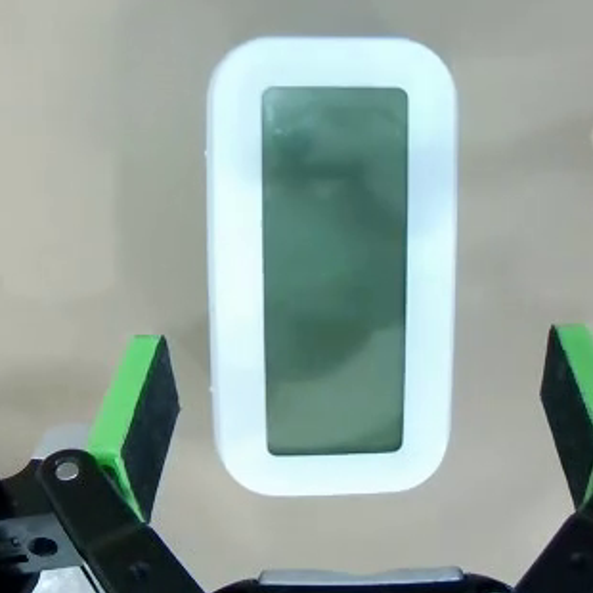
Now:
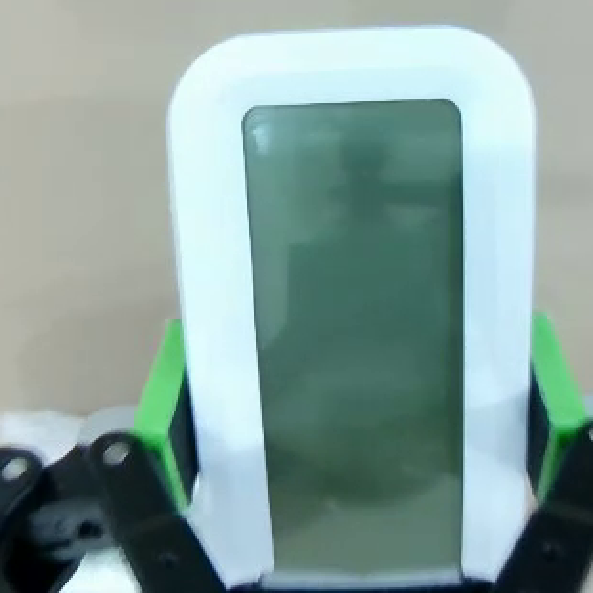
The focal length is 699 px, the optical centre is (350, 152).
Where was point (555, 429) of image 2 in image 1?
on the gripper
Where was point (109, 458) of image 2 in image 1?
on the gripper
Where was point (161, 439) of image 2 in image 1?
on the gripper
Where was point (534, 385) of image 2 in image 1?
on the gripper
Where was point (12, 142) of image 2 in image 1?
out of view
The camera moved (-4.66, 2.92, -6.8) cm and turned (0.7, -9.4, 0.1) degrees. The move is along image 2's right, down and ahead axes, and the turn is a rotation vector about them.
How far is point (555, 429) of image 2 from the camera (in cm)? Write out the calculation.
Match in image 1: it moves with the camera, so can't triangulate
Depth by eye ≈ 10.2 cm
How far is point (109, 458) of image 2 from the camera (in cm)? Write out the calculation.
Match in image 1: it moves with the camera, so can't triangulate
Depth by eye ≈ 9.6 cm
